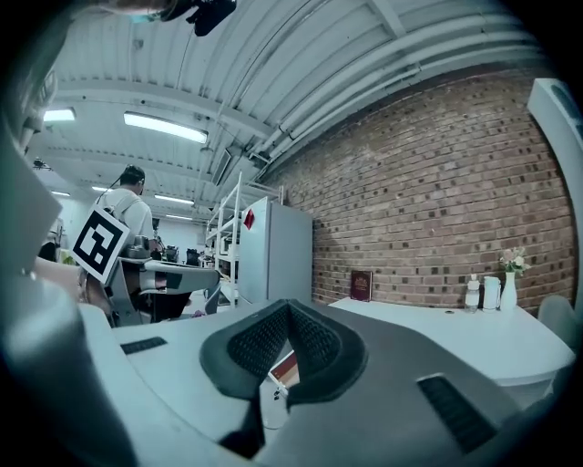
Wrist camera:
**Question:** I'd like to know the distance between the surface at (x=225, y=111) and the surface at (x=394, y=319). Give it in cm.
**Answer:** 250.7 cm.

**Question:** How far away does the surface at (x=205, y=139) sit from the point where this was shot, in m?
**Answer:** 1.405 m.

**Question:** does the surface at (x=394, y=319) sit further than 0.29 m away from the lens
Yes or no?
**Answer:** Yes.

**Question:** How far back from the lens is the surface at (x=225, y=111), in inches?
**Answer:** 50.9 in.

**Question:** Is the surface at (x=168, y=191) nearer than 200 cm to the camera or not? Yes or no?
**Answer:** No.

